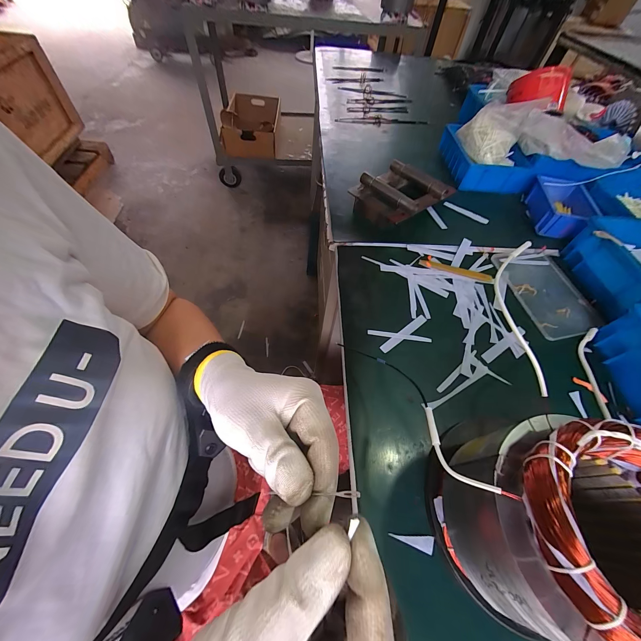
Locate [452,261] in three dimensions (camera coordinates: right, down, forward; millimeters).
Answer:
(249, -111, 516)

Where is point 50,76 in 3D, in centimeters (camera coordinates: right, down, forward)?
(-152.6, -138.2, 155.4)

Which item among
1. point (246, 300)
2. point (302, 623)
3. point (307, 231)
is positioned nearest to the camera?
point (302, 623)

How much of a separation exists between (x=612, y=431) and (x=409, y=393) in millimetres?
210

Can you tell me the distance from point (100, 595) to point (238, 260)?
1481 millimetres

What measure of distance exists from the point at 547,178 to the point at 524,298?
33.4 cm

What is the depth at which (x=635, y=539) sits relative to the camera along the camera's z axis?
211mm

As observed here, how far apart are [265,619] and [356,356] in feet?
1.043

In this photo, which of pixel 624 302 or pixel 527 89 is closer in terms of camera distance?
pixel 624 302

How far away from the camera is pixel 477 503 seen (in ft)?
0.859

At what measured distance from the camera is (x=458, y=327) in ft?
1.448

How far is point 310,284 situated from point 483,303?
102.7cm

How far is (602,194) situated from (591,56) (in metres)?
1.453

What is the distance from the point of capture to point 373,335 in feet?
1.383

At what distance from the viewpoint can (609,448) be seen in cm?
19.9

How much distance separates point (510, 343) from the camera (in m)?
0.430

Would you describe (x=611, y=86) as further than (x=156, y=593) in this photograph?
Yes

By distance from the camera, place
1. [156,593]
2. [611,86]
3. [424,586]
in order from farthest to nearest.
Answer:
[611,86] → [424,586] → [156,593]

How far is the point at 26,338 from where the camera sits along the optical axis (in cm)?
16.0

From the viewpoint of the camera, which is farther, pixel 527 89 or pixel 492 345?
pixel 527 89

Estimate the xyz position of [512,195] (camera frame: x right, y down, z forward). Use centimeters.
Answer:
(45.5, -29.5, 65.1)

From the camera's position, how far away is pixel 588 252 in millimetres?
498

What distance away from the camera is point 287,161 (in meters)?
1.831
